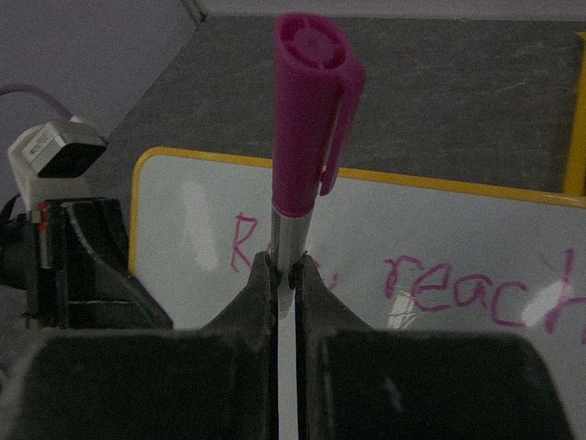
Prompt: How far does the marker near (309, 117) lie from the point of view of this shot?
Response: Approximately 2.5 in

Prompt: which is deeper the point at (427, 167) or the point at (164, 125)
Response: The point at (164, 125)

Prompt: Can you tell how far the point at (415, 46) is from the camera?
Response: Approximately 20.1 in

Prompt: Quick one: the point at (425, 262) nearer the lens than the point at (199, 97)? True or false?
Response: True

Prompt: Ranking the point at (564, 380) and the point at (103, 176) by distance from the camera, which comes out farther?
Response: The point at (103, 176)

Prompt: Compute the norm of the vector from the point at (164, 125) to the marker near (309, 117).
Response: Approximately 24.4 in

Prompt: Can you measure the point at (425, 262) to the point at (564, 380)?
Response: Approximately 3.2 in

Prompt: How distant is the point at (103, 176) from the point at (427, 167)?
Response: Approximately 20.1 in

